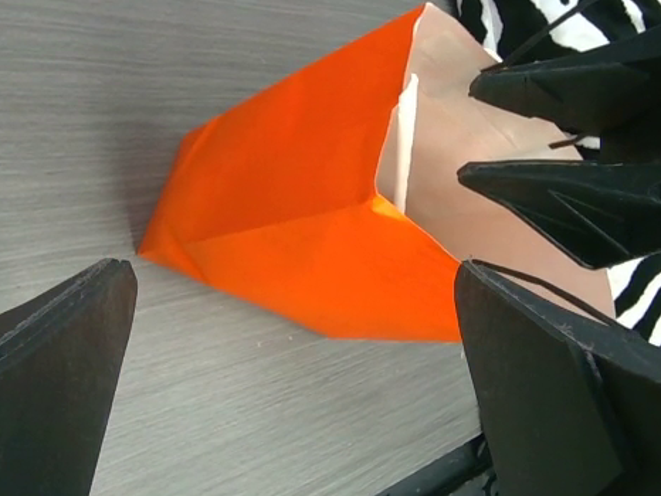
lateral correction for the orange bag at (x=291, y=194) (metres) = left: 0.003
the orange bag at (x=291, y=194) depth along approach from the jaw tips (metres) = 0.102
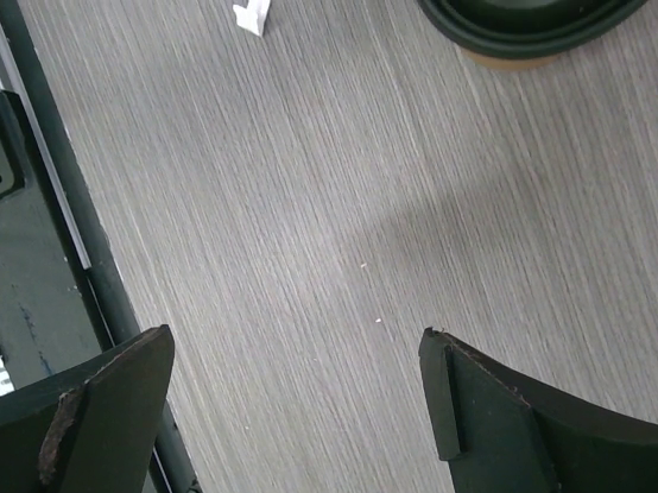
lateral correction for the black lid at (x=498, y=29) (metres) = right: 0.065
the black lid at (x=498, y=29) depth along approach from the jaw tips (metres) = 0.079
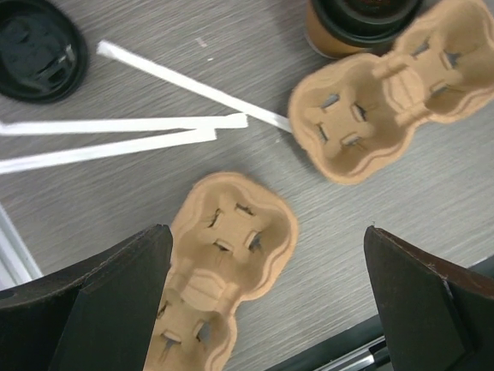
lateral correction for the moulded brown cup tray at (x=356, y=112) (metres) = right: 0.087
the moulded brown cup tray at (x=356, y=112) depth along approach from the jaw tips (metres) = 0.195
